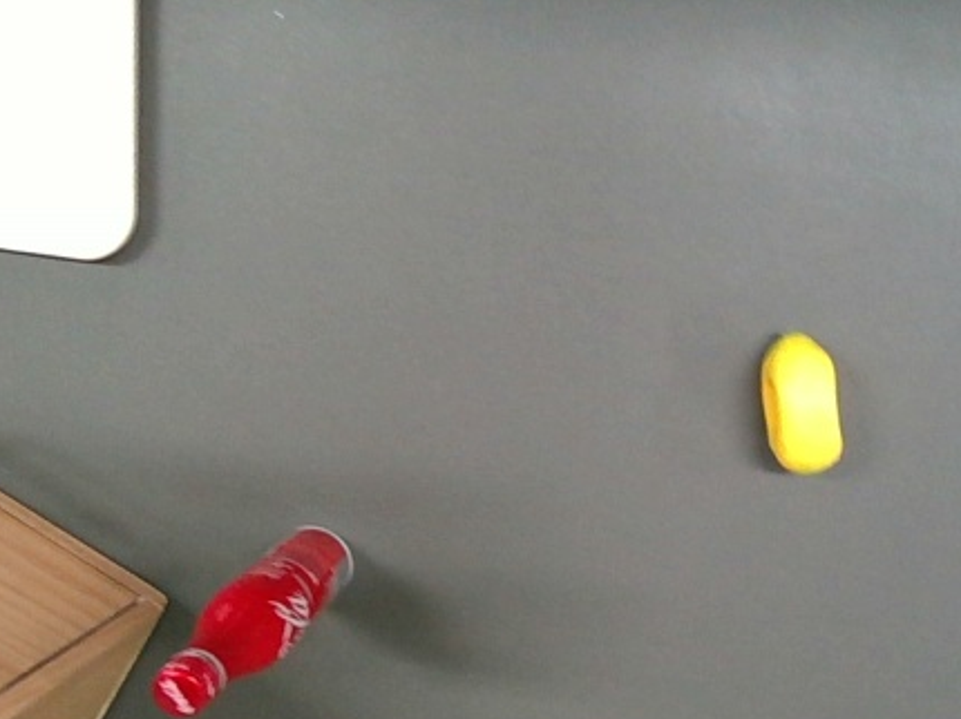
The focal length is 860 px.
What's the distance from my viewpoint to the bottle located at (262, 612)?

Around 479 millimetres.

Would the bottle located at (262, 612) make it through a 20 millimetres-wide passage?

no

